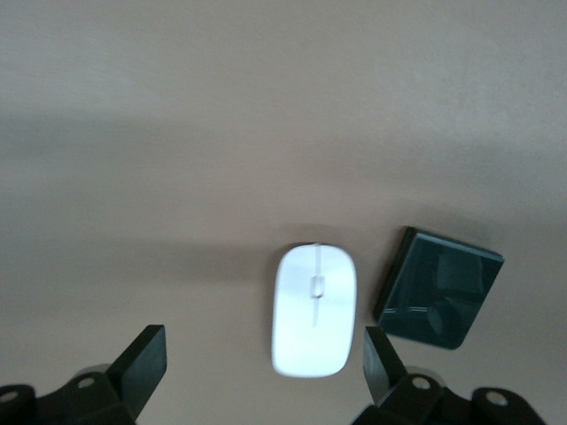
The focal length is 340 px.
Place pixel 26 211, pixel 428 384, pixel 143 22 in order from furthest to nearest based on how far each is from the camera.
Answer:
pixel 26 211 → pixel 143 22 → pixel 428 384

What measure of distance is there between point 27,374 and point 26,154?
180 millimetres

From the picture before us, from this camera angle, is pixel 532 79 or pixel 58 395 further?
pixel 532 79

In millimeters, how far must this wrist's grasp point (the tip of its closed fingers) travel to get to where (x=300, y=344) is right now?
96

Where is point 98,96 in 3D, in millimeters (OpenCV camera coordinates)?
(-121, -77, 219)

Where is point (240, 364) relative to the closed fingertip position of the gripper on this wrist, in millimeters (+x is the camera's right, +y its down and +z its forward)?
(-27, 59, 115)

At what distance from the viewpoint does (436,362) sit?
0.285 m

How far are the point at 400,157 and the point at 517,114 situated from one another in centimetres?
8.3

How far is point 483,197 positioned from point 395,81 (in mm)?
105

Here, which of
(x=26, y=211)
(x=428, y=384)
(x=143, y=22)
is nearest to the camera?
(x=428, y=384)

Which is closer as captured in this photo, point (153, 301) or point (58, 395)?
point (58, 395)

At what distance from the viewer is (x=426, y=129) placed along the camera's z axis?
0.761 feet

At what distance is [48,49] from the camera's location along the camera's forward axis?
0.693 ft

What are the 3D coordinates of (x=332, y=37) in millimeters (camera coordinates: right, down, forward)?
(29, -112, 214)

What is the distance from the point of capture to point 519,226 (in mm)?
254

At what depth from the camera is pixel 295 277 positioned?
0.241m

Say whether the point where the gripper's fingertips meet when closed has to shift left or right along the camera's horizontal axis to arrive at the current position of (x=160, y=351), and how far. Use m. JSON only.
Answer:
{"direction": "left", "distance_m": 0.044}

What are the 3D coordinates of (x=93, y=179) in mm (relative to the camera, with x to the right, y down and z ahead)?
(-132, -25, 234)

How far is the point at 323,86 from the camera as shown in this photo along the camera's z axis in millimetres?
222

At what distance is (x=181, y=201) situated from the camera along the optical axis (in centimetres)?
24.0

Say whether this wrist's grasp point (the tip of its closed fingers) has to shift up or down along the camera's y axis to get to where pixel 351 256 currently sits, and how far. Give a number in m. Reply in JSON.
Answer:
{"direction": "up", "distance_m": 0.032}

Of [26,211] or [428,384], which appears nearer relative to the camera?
[428,384]

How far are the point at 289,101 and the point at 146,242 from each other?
0.141 m

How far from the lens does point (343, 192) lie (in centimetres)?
24.2

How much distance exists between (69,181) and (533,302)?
361 mm

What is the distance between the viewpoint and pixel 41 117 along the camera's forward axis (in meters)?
0.222

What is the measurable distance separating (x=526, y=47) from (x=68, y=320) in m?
0.377
